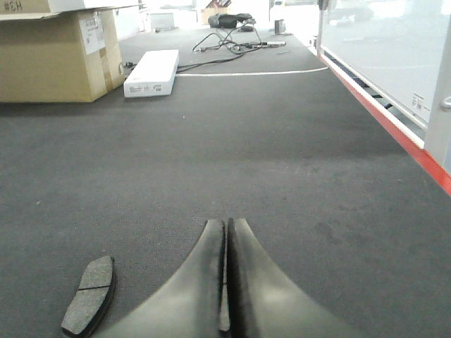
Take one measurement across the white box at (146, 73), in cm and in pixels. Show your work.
Actual span ≈ 14.9 cm
Edges: (130, 73), (175, 73)
Span in the image = 175 − 130 = 45 px
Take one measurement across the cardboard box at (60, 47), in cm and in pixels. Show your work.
Actual span ≈ 24.4 cm
Edges: (59, 15), (62, 101)
Span in the image = √((62 − 59)² + (101 − 15)²) = 86 px
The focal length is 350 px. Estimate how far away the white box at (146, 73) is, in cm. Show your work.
Depth = focal length × actual span ÷ span in the image = 350 × 14.9 ÷ 45 = 115.9 cm
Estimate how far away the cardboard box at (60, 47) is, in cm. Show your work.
Depth = focal length × actual span ÷ span in the image = 350 × 24.4 ÷ 86 = 99.3 cm
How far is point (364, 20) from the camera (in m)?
1.057
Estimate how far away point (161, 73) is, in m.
1.146
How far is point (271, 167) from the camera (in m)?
0.611
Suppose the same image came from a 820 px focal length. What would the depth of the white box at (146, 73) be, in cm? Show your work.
Depth = focal length × actual span ÷ span in the image = 820 × 14.9 ÷ 45 = 271.5 cm
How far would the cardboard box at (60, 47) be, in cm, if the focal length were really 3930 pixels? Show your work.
Depth = focal length × actual span ÷ span in the image = 3930 × 24.4 ÷ 86 = 1115.0 cm
